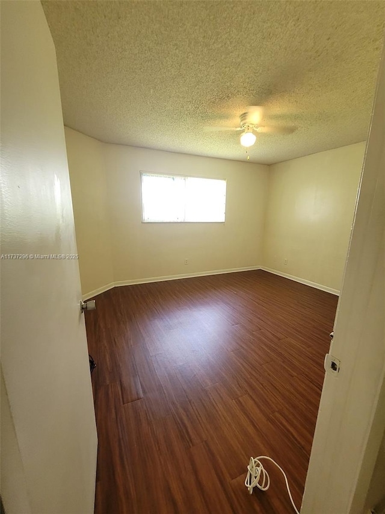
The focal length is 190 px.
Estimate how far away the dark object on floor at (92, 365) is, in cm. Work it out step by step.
Edges: (89, 354), (91, 373)
Real span ≈ 17.5 cm
Span in the image = √((91 − 89)² + (373 − 354)²) = 19 px
Depth = focal length × real span ÷ span in the image = 190 × 17.5 ÷ 19 = 175.0 cm
